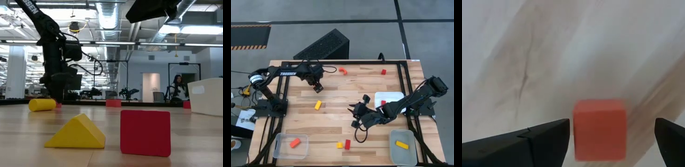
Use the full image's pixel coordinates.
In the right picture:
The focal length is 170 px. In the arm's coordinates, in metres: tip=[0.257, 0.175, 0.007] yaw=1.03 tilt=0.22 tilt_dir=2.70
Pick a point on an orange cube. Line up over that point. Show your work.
Orange cube: pixel (599, 129)
Spot straight below the gripper: (612, 126)
Error right in the image ≈ -0.008 m
Error up in the image ≈ 0.003 m
Image right, in the arm's axes = (cos(yaw), sin(yaw)) = (cos(1.03), sin(1.03)) = (0.515, 0.857)
Image up, in the arm's axes = (-sin(yaw), cos(yaw)) = (-0.857, 0.515)
Move = error right × image right + error up × image up = -0.008 × (0.515, 0.857) + 0.003 × (-0.857, 0.515) = (-0.007, -0.005) m
Goal = tip + move = (0.257, 0.175) + (-0.007, -0.005) = (0.250, 0.170) m
Distance to move = √((-0.007)² + (-0.005)²) = 0.009 m
Lined up before the move (within 0.02 m)? 0.009 < 0.02, so yes
